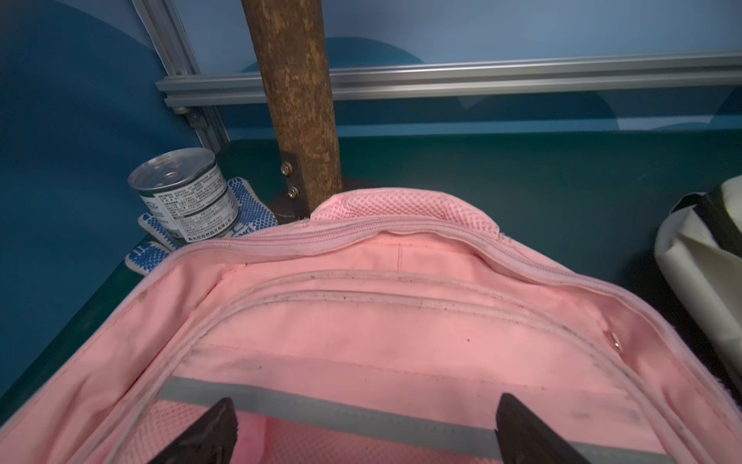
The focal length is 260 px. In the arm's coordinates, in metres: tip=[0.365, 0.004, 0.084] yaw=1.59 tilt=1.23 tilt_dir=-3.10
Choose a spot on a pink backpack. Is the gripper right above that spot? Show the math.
Pink backpack: pixel (401, 321)
Where the gripper would land: (372, 411)
Offset right in the image ≈ 0.017 m
Offset up in the image ≈ 0.041 m
Image right, in the arm's axes = (cos(yaw), sin(yaw)) = (cos(1.59), sin(1.59)) = (-0.019, 1.000)
Image up, in the arm's axes = (-sin(yaw), cos(yaw)) = (-1.000, -0.019)
Move = offset right · image right + offset up · image up = 0.017 · (-0.019, 1.000) + 0.041 · (-1.000, -0.019) = (-0.041, 0.016) m
New position = tip + move = (0.365, 0.004) + (-0.041, 0.016) = (0.324, 0.020) m
Length of the move = √((-0.041)² + 0.016²) = 0.044 m
Lined up (within 0.02 m)? 0.044 ≥ 0.02, so no
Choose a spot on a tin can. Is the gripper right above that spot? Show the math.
Tin can: pixel (182, 192)
Where the gripper would land: (372, 411)
Offset right in the image ≈ -0.155 m
Offset up in the image ≈ 0.147 m
Image right, in the arm's axes = (cos(yaw), sin(yaw)) = (cos(1.59), sin(1.59)) = (-0.019, 1.000)
Image up, in the arm's axes = (-sin(yaw), cos(yaw)) = (-1.000, -0.019)
Move = offset right · image right + offset up · image up = -0.155 · (-0.019, 1.000) + 0.147 · (-1.000, -0.019) = (-0.144, -0.158) m
New position = tip + move = (0.365, 0.004) + (-0.144, -0.158) = (0.221, -0.154) m
Length of the move = √((-0.144)² + (-0.158)²) = 0.214 m
Lined up (within 0.02 m)? 0.214 ≥ 0.02, so no
